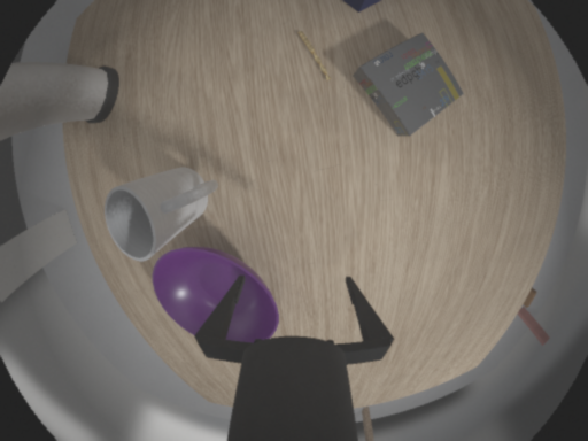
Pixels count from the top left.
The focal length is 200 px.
How far does the box at pixel column 409, row 84 lie from the point of view of this shot? In millimetres, please. No need to be exact. Tell me briefly.
Maybe 138 mm.
How far does the mug at pixel column 152, row 196 lie from the point of view of this shot? In millimetres, please. No need to be exact. Tell me briefly.
Maybe 128 mm.
How far does the spot at column 294, row 32 lie from the point of view of this shot? In millimetres, please. No need to be exact. Tell me briefly.
Maybe 147 mm.
